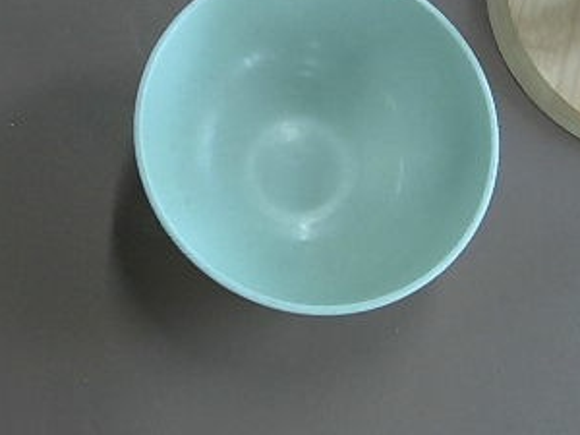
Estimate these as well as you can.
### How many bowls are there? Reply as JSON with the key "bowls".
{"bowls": 1}

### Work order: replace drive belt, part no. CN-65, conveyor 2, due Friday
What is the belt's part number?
Part no. CN-65

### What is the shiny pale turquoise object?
It is an empty bowl.

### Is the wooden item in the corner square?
No, the part of the wooden item in view has a curved edge.

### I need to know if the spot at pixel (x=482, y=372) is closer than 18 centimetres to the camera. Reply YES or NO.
NO

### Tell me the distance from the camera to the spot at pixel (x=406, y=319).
Somewhere near 37.7 centimetres.

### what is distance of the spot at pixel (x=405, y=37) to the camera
Roughly 34.8 centimetres.

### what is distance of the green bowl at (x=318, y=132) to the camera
About 37.1 centimetres.

